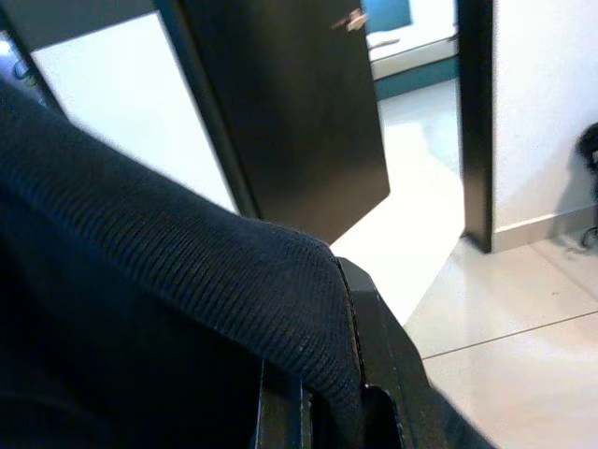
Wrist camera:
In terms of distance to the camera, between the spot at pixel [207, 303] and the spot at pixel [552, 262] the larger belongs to the spot at pixel [552, 262].
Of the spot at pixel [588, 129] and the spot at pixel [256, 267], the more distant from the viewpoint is the spot at pixel [588, 129].
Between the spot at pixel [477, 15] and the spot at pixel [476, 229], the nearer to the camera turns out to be the spot at pixel [477, 15].
